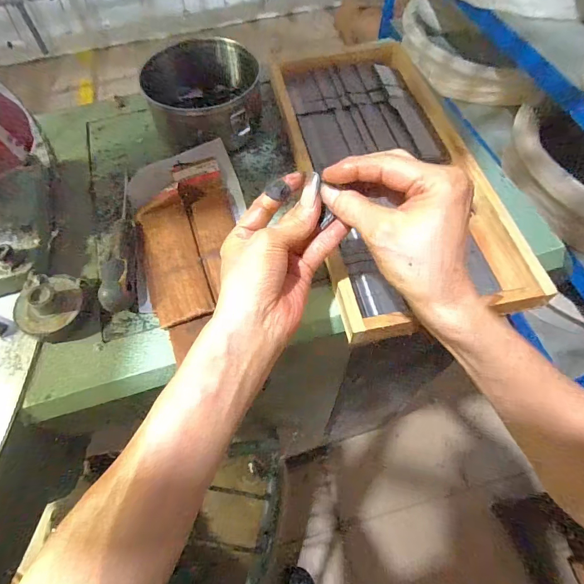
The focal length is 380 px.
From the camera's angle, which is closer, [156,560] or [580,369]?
[156,560]

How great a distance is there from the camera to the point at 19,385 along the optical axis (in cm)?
34.8

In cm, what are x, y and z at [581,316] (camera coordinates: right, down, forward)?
(109.2, 9.3, 146.2)

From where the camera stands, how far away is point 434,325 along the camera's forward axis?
270 millimetres

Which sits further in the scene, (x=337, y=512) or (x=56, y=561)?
(x=337, y=512)

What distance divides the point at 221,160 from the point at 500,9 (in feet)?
5.50

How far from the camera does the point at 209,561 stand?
4.202ft

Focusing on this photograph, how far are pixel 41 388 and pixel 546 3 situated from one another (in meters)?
1.91

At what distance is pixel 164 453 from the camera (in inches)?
9.45

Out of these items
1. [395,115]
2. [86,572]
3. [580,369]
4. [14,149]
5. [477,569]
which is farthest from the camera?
[580,369]

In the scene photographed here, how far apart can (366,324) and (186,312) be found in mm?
176

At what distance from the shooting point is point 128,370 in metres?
0.35

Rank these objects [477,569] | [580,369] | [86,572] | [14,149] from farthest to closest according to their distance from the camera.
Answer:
[580,369] > [477,569] > [14,149] > [86,572]

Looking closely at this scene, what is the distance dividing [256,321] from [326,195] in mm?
113

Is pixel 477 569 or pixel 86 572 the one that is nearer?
pixel 86 572

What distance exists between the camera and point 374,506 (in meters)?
1.45

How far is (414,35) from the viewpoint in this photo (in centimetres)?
168.0

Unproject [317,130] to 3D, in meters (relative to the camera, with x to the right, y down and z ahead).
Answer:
(0.033, -0.213, 0.499)

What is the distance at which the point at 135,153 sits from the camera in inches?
19.50

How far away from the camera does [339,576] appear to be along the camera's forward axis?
52.31 inches

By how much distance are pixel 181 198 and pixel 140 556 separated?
0.33 meters

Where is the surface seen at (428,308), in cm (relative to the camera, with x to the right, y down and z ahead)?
(9.4, 1.1, 26.3)

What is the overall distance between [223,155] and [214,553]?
137.4 centimetres
